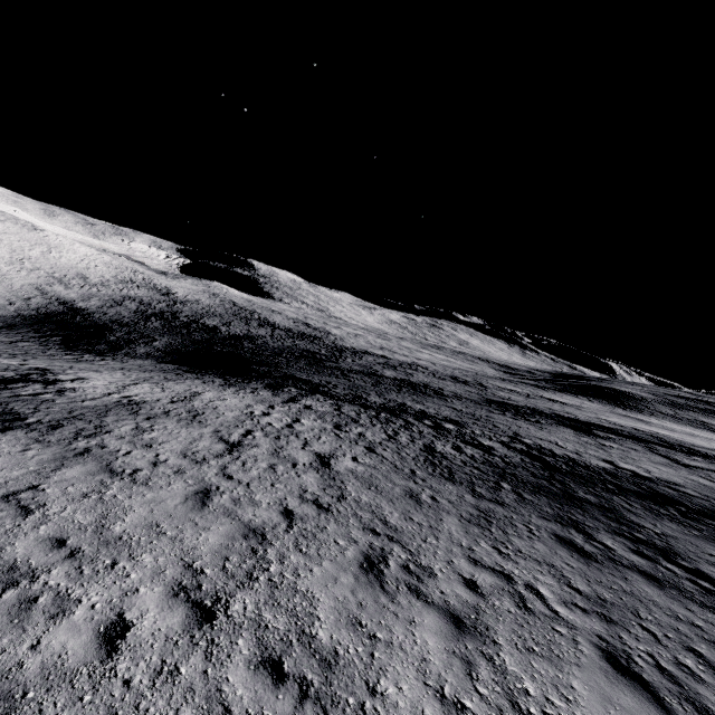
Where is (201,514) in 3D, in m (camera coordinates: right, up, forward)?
(-3.27, -3.30, 7.51)

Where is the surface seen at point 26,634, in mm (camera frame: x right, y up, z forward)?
(-3837, -3203, 4141)

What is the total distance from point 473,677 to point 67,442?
433 inches

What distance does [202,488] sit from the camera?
8680mm

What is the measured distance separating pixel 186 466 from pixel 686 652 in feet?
36.6

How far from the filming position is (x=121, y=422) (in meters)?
12.6

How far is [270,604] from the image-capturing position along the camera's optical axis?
212 inches

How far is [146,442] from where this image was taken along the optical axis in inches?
435

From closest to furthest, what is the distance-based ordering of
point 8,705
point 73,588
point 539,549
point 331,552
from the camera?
point 8,705 < point 73,588 < point 331,552 < point 539,549

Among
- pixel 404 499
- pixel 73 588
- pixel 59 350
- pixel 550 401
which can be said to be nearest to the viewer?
pixel 73 588

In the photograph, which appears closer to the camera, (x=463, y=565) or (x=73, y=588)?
(x=73, y=588)

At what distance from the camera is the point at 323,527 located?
7.96 meters

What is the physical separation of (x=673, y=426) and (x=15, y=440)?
208 feet

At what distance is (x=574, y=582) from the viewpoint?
7652 mm

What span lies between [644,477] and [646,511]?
16.6 feet

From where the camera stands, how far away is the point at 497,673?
16.4 feet

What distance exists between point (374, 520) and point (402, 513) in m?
1.03

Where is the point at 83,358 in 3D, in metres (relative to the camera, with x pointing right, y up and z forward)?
(-28.63, -0.06, 37.31)

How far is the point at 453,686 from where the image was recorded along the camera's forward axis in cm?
463

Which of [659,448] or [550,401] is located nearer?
[659,448]

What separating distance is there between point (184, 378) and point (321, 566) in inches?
1039

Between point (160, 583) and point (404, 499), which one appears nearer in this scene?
point (160, 583)

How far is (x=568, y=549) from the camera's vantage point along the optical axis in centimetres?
906
